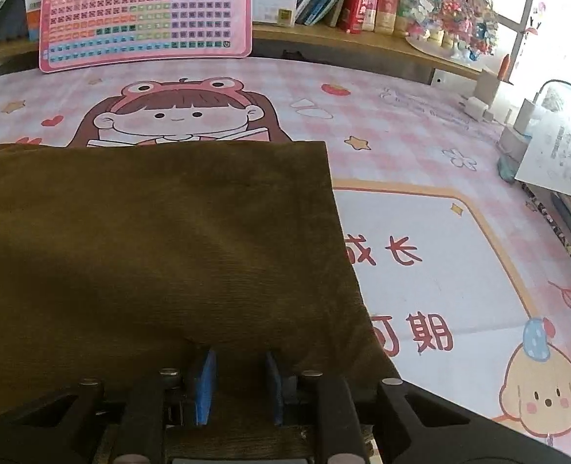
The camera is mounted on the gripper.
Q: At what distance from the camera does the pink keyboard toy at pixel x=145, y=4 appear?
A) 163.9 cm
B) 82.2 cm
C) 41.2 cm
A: C
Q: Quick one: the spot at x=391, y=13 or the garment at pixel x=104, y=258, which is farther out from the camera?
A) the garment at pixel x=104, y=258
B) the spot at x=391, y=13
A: B
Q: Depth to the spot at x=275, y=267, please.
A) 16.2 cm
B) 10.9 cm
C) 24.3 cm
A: A
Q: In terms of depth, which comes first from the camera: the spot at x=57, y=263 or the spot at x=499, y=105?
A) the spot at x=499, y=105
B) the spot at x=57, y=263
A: B
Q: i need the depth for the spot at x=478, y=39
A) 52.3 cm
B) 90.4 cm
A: A
